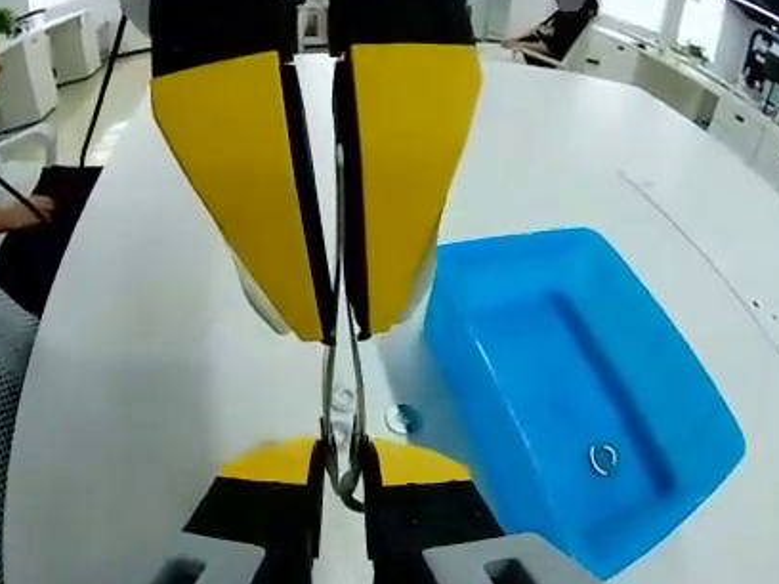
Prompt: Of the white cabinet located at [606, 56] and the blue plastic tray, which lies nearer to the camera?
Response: The blue plastic tray

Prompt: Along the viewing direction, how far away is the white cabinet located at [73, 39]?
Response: 107.5 inches

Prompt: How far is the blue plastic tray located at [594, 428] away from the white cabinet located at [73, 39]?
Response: 170.7 inches

